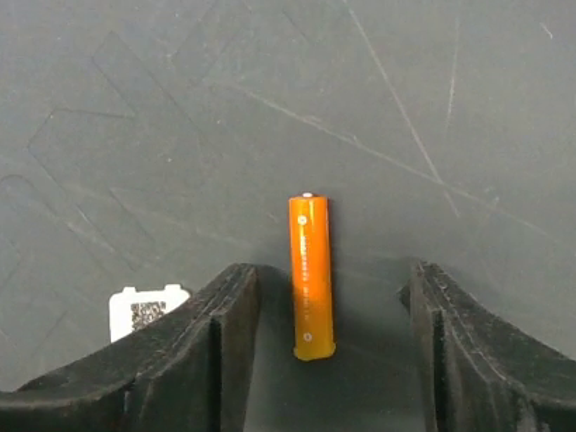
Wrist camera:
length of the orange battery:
4 cm.
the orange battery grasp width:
1 cm.
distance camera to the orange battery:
15 cm.
